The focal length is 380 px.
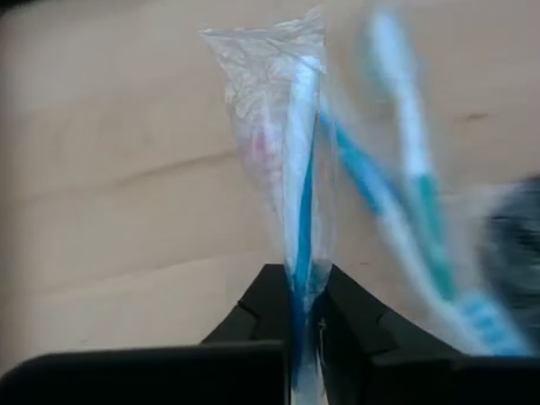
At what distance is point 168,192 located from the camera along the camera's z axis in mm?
183

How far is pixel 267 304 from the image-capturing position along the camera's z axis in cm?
7.6

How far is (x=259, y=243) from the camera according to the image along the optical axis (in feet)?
0.56

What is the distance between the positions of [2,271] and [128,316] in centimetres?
7.0

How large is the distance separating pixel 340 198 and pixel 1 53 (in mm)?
205

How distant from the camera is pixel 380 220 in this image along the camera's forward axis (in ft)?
0.54

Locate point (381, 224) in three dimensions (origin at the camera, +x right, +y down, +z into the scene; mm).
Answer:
(48, 9, 163)

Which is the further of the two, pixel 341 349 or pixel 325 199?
pixel 325 199

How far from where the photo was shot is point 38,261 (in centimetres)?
18.2

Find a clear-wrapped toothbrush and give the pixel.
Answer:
(297, 167)

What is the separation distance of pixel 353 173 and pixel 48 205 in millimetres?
149

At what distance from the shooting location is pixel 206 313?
0.17 metres

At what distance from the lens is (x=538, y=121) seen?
169mm

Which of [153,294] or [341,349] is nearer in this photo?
[341,349]

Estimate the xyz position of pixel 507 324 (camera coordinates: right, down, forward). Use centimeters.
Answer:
(9.1, 4.7, 14.5)

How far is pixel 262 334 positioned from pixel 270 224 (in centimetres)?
11.0

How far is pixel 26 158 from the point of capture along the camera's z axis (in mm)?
196
